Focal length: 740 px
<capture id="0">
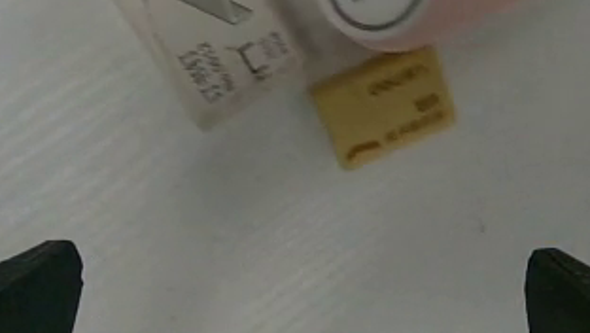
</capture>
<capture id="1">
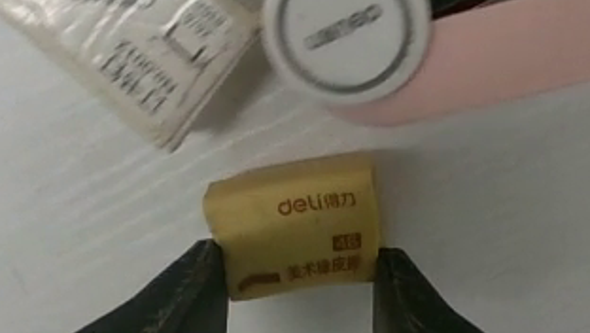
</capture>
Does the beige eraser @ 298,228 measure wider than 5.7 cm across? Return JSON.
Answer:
{"result": false}
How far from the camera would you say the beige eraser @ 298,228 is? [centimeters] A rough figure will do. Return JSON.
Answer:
{"result_cm": 14}
